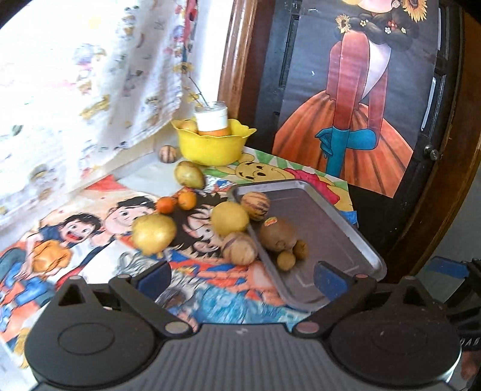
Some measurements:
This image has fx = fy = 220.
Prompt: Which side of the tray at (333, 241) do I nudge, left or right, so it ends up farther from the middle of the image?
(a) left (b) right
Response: (a) left

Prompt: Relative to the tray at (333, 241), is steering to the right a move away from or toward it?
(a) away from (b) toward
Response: (b) toward

